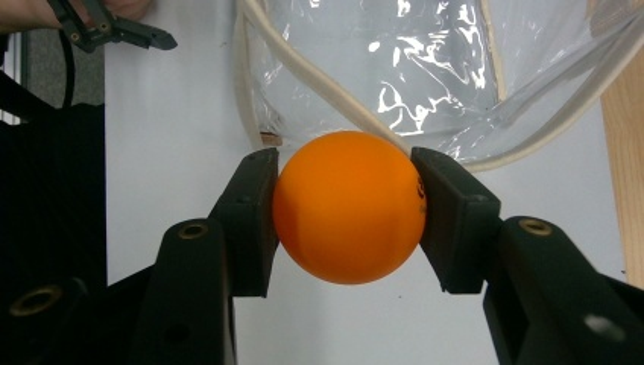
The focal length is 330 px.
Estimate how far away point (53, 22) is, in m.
0.321
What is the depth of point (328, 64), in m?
0.333
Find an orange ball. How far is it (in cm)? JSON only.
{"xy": [350, 206], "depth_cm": 8.5}
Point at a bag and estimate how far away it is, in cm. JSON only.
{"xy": [465, 78], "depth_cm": 32.1}
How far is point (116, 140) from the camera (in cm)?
34.3
